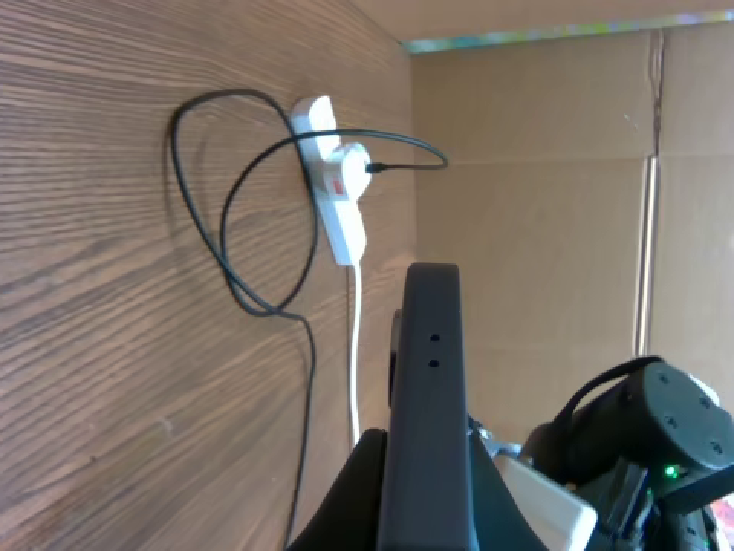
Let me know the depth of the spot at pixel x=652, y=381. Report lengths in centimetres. It's about 24.3 cm away.
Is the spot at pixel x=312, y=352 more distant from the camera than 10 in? Yep
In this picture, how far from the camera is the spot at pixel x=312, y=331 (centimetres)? Maybe 58.4 cm.
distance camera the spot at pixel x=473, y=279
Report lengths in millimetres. The camera is 1024 mm from the spot at pixel x=473, y=279.
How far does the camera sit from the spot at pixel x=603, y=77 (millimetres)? Approximately 864 mm.
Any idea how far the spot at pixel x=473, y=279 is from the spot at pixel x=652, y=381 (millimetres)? About 787 mm.
